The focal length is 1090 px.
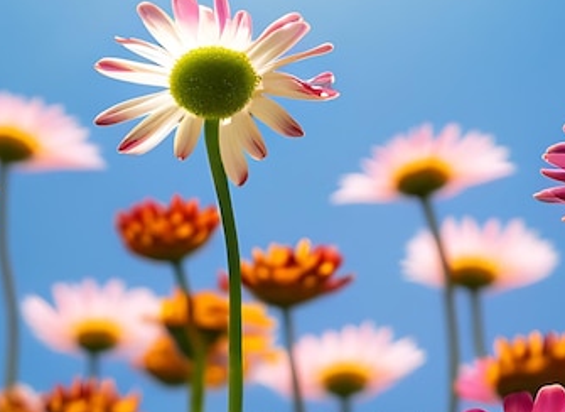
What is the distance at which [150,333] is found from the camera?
2.24 feet

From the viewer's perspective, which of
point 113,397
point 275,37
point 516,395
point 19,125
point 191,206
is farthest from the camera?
point 19,125

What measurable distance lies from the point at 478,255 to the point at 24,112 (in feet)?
1.15

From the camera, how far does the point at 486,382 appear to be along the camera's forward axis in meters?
0.61

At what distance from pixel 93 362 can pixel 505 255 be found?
0.31 metres

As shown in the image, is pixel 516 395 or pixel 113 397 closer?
pixel 516 395

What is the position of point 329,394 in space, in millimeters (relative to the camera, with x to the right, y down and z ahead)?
(32, 126, 734)

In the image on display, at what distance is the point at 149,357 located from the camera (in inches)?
27.6

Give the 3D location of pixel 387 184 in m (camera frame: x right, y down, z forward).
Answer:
(0.07, -0.02, 0.78)

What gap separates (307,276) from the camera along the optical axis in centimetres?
47

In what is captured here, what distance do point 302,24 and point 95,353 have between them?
20.2 inches

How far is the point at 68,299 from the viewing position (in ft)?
2.60

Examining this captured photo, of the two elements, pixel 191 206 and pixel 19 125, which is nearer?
pixel 191 206

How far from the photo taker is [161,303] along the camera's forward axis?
0.59 metres

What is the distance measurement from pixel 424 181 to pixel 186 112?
0.49 meters

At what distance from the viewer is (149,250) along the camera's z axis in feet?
1.61

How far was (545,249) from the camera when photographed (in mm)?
842

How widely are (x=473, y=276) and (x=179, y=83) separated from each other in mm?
524

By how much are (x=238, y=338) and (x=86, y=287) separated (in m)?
0.55

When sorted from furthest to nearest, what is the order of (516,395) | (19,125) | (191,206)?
(19,125) → (191,206) → (516,395)

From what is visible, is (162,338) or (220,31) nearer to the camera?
(220,31)

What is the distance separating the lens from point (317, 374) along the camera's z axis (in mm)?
736

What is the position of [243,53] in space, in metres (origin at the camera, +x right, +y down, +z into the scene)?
(-0.01, -0.04, 0.30)
